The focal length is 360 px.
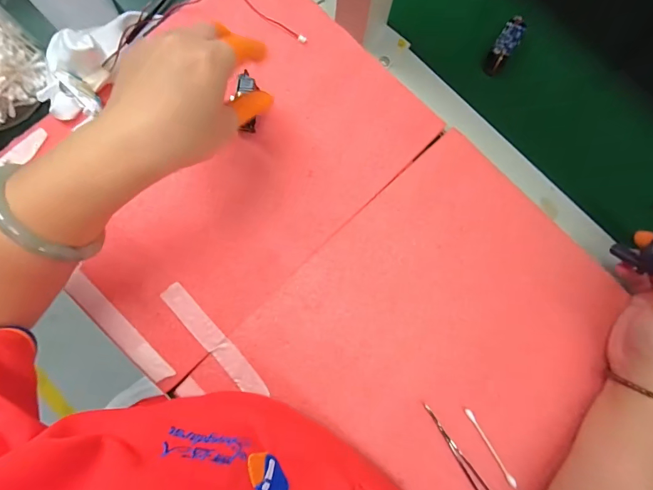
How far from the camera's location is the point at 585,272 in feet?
1.055

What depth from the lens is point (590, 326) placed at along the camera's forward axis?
321 mm

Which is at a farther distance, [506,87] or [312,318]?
[506,87]

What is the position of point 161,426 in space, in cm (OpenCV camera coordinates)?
(-9.2, 10.1, 19.6)

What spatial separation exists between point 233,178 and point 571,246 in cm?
31.2

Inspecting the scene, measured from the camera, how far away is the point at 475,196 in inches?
13.10

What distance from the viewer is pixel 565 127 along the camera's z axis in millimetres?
580

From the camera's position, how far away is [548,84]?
0.603 metres

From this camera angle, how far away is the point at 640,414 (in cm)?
26.8

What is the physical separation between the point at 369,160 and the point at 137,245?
0.736 ft

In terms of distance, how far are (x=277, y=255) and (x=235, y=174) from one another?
0.085 metres

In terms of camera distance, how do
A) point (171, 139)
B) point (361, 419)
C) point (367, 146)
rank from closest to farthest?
point (171, 139) → point (361, 419) → point (367, 146)

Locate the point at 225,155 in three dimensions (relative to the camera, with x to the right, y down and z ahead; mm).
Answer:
(-94, -83, 330)

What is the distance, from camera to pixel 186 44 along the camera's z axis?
0.212 metres

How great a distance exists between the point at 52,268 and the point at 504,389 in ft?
1.209

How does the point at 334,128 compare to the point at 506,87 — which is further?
the point at 506,87

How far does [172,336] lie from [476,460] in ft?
0.926

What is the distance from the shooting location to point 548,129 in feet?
1.978

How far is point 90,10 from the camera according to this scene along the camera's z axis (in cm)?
33.3

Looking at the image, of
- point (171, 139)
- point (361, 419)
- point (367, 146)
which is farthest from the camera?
point (367, 146)

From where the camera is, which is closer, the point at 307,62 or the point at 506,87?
the point at 307,62

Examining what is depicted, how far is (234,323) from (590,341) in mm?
315

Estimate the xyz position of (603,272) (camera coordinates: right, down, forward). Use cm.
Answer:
(24.4, 2.4, 31.9)
